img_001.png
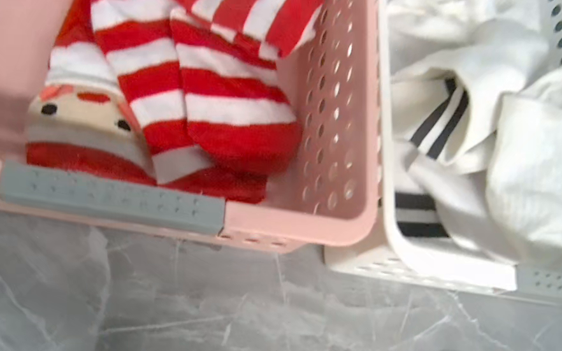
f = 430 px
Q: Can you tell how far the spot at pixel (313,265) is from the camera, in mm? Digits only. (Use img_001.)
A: 257
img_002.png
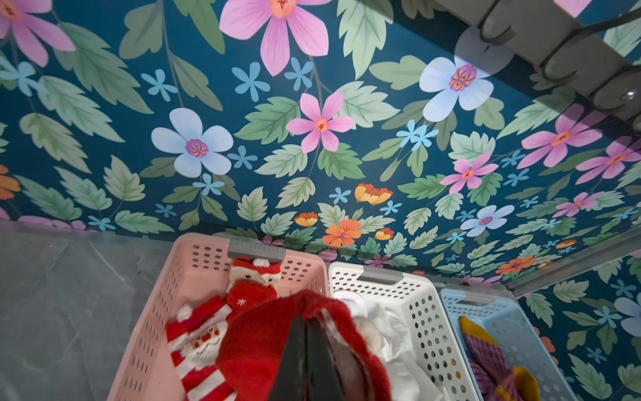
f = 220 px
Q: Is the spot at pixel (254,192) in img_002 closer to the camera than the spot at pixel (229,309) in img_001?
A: No
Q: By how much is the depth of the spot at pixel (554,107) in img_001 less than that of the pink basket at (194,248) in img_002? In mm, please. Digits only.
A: 56
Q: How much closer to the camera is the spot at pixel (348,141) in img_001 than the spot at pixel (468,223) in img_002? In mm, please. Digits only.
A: 214
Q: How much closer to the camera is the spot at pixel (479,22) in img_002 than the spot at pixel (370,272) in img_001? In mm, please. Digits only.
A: 91
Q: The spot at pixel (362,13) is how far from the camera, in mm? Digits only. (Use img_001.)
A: 226
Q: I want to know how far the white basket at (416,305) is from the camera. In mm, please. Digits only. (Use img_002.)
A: 418
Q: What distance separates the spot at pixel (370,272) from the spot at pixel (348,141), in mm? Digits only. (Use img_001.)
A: 83
